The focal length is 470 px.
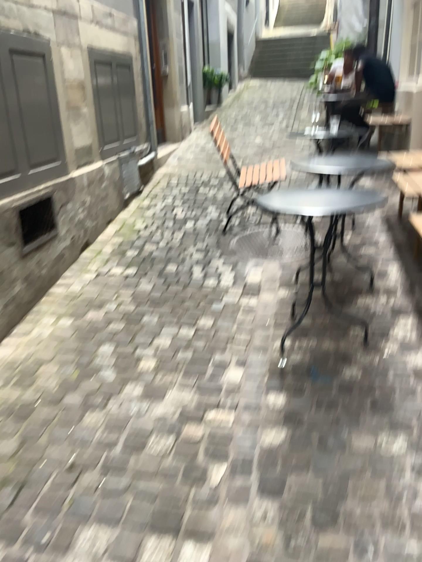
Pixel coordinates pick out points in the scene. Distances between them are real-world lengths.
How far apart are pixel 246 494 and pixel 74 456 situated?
26.8 inches

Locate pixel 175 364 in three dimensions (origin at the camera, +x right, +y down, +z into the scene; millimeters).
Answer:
(-174, 456, 2398)

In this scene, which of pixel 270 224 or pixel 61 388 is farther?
pixel 270 224

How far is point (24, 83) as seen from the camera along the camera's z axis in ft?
8.94

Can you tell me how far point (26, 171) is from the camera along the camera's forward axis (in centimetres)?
278

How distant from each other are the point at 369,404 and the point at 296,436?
0.37 metres

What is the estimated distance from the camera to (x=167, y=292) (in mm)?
3092

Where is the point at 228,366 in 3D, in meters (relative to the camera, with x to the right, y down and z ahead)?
(0.09, 0.46, 2.38)

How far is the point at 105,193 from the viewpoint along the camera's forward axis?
4.10 metres

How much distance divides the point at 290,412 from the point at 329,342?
58 cm

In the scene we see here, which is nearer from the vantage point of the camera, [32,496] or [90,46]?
[32,496]

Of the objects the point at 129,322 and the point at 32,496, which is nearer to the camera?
the point at 32,496

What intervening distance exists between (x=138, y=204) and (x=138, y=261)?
4.43 ft

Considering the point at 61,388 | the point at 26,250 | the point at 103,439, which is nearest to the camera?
the point at 103,439

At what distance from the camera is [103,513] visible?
1627mm

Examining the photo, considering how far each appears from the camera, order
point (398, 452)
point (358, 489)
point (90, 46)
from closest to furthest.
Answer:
point (358, 489) < point (398, 452) < point (90, 46)

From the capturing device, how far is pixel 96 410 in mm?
2090

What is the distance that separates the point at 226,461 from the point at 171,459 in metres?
0.22

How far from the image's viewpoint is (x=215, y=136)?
369cm

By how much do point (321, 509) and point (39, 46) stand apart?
2919 millimetres

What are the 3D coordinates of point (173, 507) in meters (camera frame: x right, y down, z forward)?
(-0.13, 0.81, 1.65)

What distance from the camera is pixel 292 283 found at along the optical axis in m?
3.19

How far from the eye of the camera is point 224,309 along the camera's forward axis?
2889 millimetres
